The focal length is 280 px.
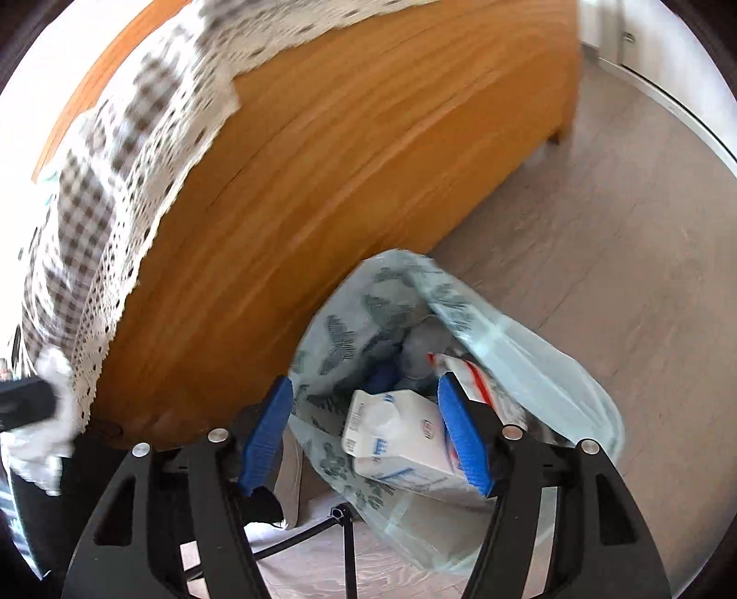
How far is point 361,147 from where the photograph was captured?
19.7 centimetres

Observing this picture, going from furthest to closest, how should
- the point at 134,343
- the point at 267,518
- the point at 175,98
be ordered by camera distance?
the point at 267,518
the point at 134,343
the point at 175,98

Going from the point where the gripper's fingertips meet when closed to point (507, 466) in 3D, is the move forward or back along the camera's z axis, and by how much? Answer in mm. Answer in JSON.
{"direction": "back", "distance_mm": 67}

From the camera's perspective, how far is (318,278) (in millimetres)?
292

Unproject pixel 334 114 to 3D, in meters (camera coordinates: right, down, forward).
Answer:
(-0.022, -0.131, 0.162)

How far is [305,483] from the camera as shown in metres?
0.445

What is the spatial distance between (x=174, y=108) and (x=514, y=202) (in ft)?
1.592

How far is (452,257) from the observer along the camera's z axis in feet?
1.454

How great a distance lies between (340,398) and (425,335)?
0.114 meters

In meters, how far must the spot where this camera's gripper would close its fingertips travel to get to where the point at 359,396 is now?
0.128

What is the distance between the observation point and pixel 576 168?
0.374 metres

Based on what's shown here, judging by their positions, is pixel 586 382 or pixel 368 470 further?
pixel 368 470

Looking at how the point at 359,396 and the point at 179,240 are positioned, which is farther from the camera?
the point at 359,396

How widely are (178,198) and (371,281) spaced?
16.5 cm

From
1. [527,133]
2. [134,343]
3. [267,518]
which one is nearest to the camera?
[134,343]

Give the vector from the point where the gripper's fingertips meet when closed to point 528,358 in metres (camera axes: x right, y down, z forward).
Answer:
(0.114, 0.001, 0.046)

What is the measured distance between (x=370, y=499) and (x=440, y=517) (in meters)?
0.081

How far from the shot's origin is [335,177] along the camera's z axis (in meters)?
0.207

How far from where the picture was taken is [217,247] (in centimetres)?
18.7

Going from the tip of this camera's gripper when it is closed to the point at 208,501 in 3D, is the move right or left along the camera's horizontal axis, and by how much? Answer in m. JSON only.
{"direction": "left", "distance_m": 0.039}

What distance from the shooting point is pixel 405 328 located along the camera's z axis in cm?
29.4

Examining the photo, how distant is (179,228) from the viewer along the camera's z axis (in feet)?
0.506

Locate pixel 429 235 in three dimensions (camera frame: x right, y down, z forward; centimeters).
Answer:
(8.4, -9.3, 36.4)

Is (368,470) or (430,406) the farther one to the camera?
(430,406)

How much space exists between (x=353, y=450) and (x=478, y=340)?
0.134m

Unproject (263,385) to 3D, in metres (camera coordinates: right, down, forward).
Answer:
(-0.154, 0.119, 0.393)

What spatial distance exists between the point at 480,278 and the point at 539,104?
0.948ft
